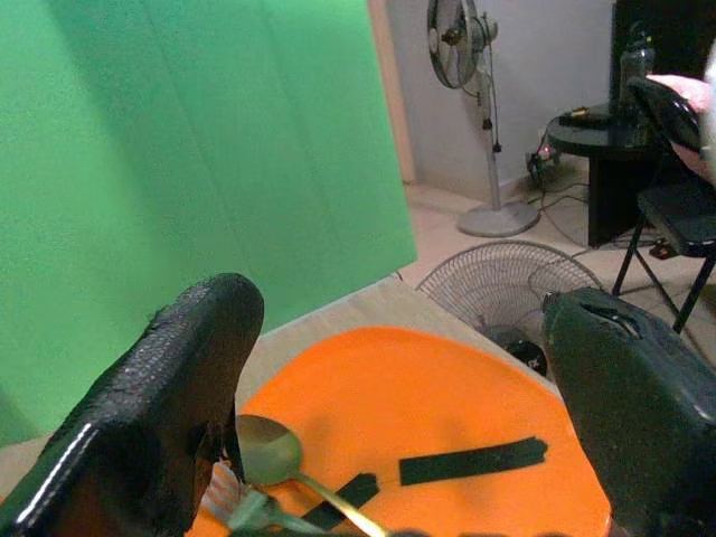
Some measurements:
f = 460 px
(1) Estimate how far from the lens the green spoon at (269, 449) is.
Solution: About 27.4 centimeters from the camera.
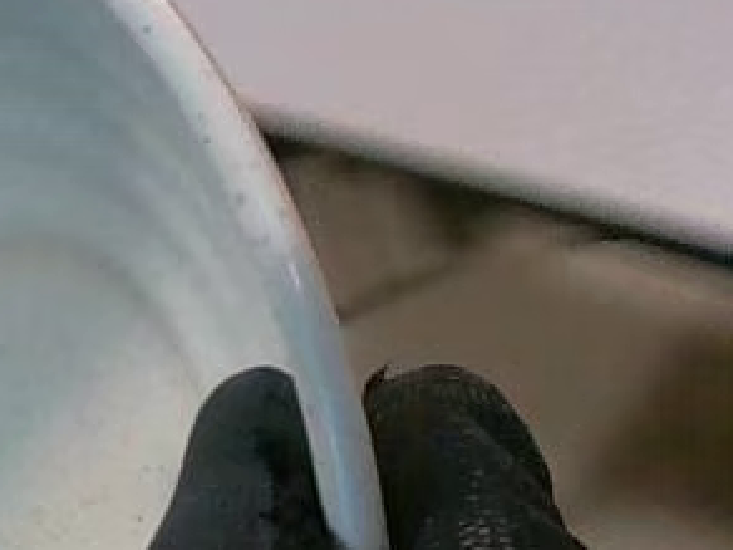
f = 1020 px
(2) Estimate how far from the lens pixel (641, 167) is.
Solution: About 29.8 centimeters from the camera.
